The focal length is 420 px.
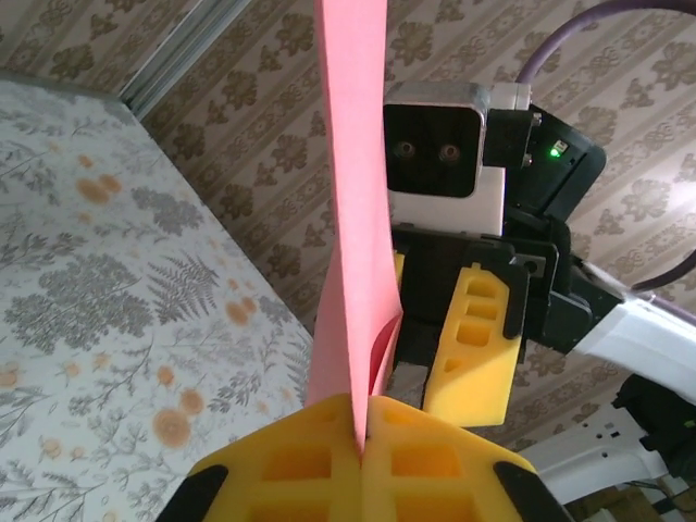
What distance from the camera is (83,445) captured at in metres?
0.329

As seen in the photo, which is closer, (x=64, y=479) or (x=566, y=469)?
(x=64, y=479)

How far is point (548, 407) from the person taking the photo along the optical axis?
737mm

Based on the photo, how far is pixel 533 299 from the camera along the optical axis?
193 mm

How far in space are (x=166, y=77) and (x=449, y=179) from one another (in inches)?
29.01

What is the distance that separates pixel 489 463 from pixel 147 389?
0.418 metres

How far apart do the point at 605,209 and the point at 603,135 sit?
114 millimetres

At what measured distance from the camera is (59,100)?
1.877ft

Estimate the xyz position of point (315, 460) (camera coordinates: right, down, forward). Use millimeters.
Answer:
(-6, 34, 72)

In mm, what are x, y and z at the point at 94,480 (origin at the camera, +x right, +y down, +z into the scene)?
(-197, 167, 320)

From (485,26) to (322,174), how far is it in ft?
1.130

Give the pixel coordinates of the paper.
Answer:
(353, 163)

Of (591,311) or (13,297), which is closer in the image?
(591,311)

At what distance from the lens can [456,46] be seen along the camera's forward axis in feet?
2.148

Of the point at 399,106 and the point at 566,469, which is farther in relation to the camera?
the point at 566,469

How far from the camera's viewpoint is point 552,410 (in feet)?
2.419

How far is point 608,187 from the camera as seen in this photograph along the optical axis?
657mm

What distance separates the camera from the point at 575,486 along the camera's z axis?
1.342 feet
